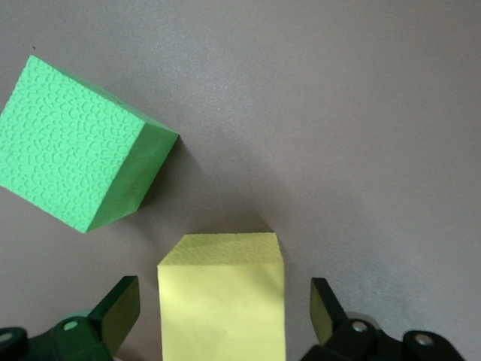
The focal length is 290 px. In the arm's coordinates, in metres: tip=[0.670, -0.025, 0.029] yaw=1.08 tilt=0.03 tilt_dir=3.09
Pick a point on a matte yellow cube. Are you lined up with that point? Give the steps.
Matte yellow cube: at (223, 297)
Going straight down, the gripper lands at: (224, 293)
Offset right in the image ~ 0.002 m
Offset up in the image ~ 0.010 m
Image right, in the arm's axes = (cos(yaw), sin(yaw)) = (cos(1.08), sin(1.08)) = (0.471, 0.882)
Image up, in the arm's axes = (-sin(yaw), cos(yaw)) = (-0.882, 0.471)
Move = offset right * image right + offset up * image up = 0.002 * (0.471, 0.882) + 0.010 * (-0.882, 0.471) = (-0.008, 0.006) m
New position = tip + move = (0.670, -0.025) + (-0.008, 0.006) = (0.662, -0.019) m
Length of the move = sqrt((-0.008)**2 + 0.006**2) = 0.010 m
Lined up (within 0.02 m)? 0.010 < 0.02, so yes
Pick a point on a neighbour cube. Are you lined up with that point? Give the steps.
Neighbour cube: at (76, 150)
Going straight down, the gripper lands at: (224, 293)
Offset right in the image ~ -0.064 m
Offset up in the image ~ 0.079 m
Image right, in the arm's axes = (cos(yaw), sin(yaw)) = (cos(1.08), sin(1.08)) = (0.471, 0.882)
Image up, in the arm's axes = (-sin(yaw), cos(yaw)) = (-0.882, 0.471)
Move = offset right * image right + offset up * image up = -0.064 * (0.471, 0.882) + 0.079 * (-0.882, 0.471) = (-0.100, -0.019) m
New position = tip + move = (0.670, -0.025) + (-0.100, -0.019) = (0.570, -0.044) m
Length of the move = sqrt((-0.100)**2 + (-0.019)**2) = 0.102 m
Lined up (within 0.02 m)? 0.102 >= 0.02, so no
